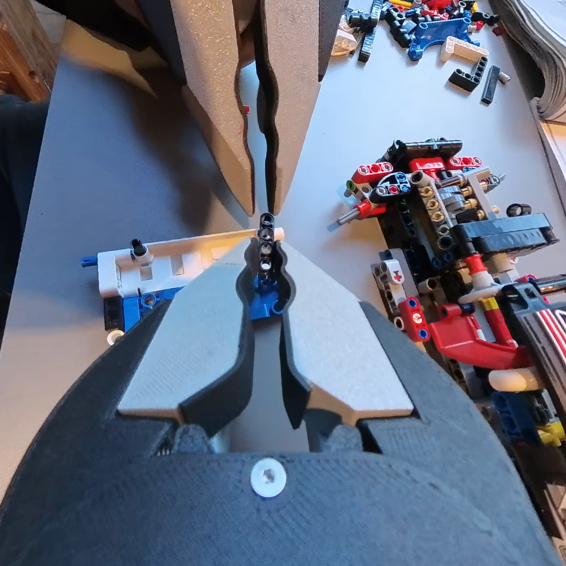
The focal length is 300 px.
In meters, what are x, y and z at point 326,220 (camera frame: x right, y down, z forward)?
(0.028, -0.041, 0.193)

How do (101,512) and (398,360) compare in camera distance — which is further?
(398,360)

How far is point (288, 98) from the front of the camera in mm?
133

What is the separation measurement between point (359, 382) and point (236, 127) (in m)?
0.116

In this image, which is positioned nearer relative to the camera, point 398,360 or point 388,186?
point 398,360

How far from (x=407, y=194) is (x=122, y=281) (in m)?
0.165

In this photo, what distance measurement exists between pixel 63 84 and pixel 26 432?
0.685 ft

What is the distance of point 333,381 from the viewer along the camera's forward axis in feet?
0.237

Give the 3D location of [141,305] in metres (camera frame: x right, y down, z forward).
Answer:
(-0.072, 0.011, 0.148)

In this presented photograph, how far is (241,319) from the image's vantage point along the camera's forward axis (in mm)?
89

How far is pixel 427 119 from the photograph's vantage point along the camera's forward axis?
0.238 metres

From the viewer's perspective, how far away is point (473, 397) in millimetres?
161

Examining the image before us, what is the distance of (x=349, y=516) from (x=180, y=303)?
68 millimetres

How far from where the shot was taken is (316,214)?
0.193 m

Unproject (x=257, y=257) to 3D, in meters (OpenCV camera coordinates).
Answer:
(-0.012, -0.012, 0.135)

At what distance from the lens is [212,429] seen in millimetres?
72

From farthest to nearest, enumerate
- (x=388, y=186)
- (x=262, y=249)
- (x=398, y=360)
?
(x=388, y=186)
(x=262, y=249)
(x=398, y=360)

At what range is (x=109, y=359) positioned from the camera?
74mm

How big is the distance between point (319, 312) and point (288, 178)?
8.4 cm

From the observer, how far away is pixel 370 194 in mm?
179

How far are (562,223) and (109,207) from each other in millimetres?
313

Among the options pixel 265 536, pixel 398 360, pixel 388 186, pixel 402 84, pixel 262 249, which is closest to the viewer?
pixel 265 536

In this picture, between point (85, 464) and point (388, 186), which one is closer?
point (85, 464)
